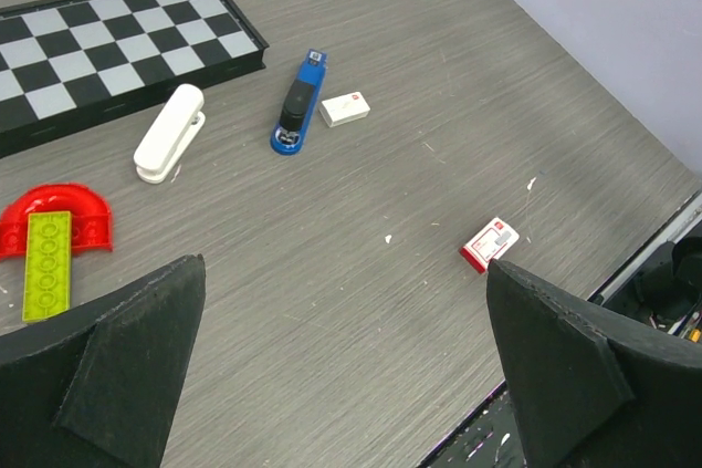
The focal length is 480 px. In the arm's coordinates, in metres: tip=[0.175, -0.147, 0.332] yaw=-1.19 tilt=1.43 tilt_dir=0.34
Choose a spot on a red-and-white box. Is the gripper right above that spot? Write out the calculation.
Red-and-white box: pixel (498, 236)
Going straight down, the gripper lands at: (256, 414)
Offset right in the image ≈ 0.257 m
Offset up in the image ≈ 0.199 m
Image right, in the arm's axes = (cos(yaw), sin(yaw)) = (cos(-1.19), sin(-1.19)) = (0.372, -0.928)
Image up, in the arm's axes = (-sin(yaw), cos(yaw)) = (0.928, 0.372)
Move = offset right · image right + offset up · image up = 0.257 · (0.372, -0.928) + 0.199 · (0.928, 0.372) = (0.280, -0.164) m
Target = tip + move = (0.175, -0.147) + (0.280, -0.164) = (0.455, -0.311) m
Length of the move = √(0.280² + (-0.164)²) = 0.324 m
Lined up (within 0.02 m)? 0.324 ≥ 0.02, so no
